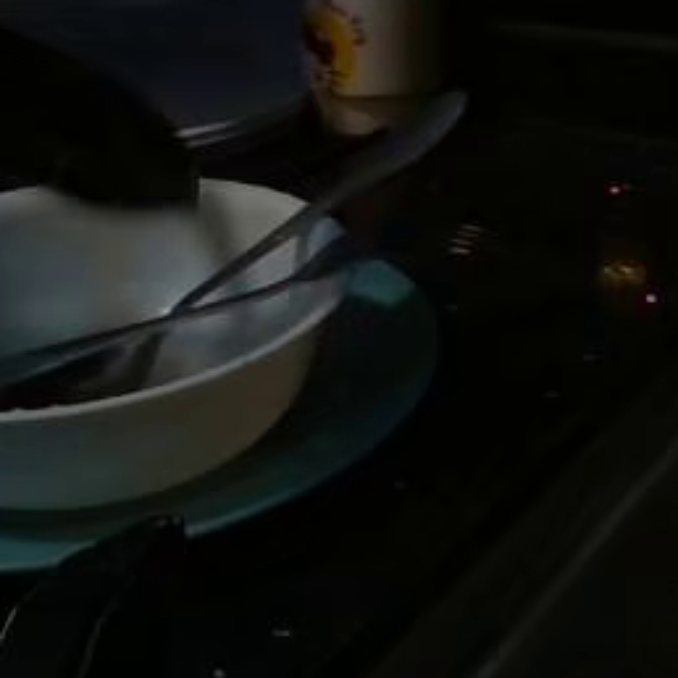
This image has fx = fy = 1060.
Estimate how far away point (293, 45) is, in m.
0.588
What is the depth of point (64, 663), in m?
0.077
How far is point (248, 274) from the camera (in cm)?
32.1
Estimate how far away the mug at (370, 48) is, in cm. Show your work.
Real size ≈ 7.6 cm
Endpoints: (308, 53), (447, 43)
Apparent size = √((447 - 308)² + (53 - 43)²) = 139 px
Distance = focal length × real size / apparent size = 1060 × 7.6 / 139 = 58.0 cm
